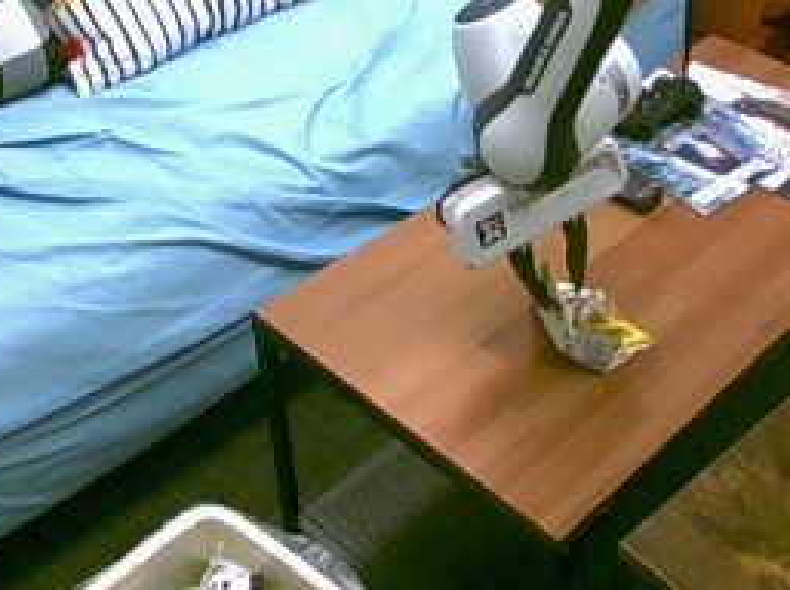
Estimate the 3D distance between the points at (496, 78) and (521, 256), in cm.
21.3
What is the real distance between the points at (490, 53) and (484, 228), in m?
0.186
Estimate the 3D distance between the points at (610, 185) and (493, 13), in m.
0.252
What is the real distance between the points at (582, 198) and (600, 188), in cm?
2.3
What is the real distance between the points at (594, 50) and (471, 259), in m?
0.322
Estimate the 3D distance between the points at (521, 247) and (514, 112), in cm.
25.5
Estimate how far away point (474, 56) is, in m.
1.110
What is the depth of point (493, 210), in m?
1.196
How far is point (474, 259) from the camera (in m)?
1.203
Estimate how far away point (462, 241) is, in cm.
118.8
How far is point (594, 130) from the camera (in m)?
1.043
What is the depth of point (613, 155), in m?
1.236
